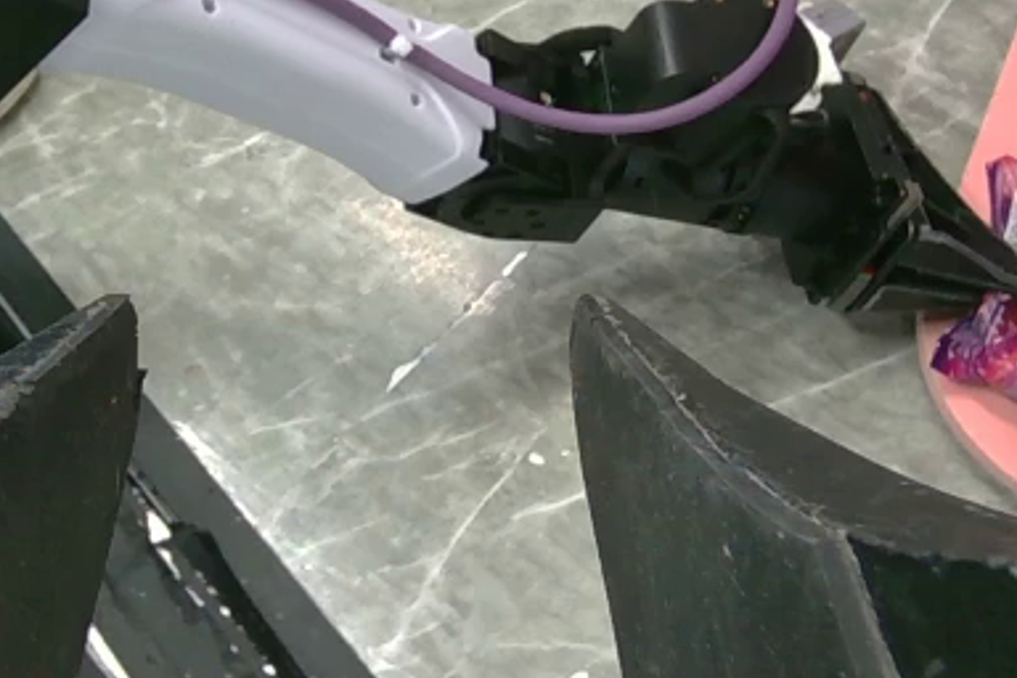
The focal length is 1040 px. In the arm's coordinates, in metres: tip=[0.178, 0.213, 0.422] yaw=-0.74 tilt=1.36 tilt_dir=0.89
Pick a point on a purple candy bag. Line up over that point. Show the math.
Purple candy bag: at (1013, 345)
Where the gripper would land: (589, 609)
Gap right in the image ≈ 0.195 m
Gap up in the image ≈ 0.097 m
Image right, in the arm's axes = (cos(yaw), sin(yaw)) = (cos(-0.74), sin(-0.74)) = (0.738, -0.674)
Image up, in the arm's axes = (-sin(yaw), cos(yaw)) = (0.674, 0.738)
Move = gap right · image right + gap up · image up = 0.195 · (0.738, -0.674) + 0.097 · (0.674, 0.738) = (0.209, -0.060) m
New position = tip + move = (0.178, 0.213) + (0.209, -0.060) = (0.387, 0.153) m
Distance to move = √(0.209² + (-0.060)²) = 0.217 m
Lined up before the move (within 0.02 m)? 0.217 ≥ 0.02, so no
